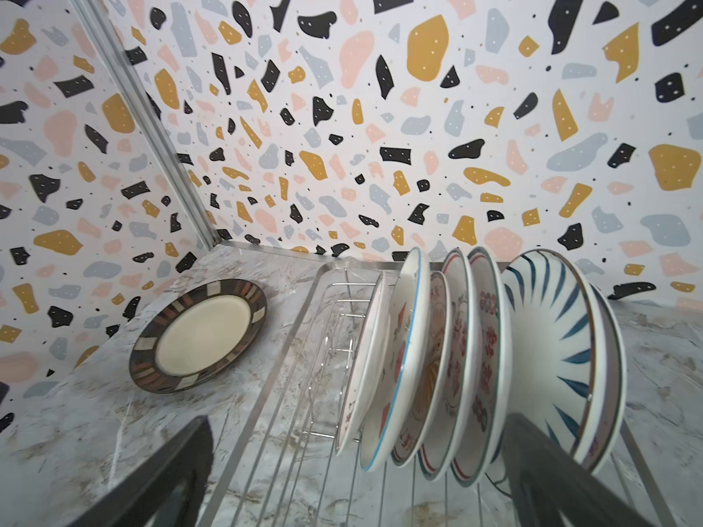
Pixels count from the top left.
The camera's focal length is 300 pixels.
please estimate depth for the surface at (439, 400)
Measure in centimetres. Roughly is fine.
About 23 cm.

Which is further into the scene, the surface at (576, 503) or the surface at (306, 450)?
The surface at (306, 450).

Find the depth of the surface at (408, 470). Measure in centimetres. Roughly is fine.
About 32 cm.

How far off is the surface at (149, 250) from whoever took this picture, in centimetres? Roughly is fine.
About 69 cm.

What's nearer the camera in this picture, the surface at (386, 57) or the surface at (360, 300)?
The surface at (386, 57).

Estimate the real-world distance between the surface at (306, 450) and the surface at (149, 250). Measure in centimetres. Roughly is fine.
About 58 cm.

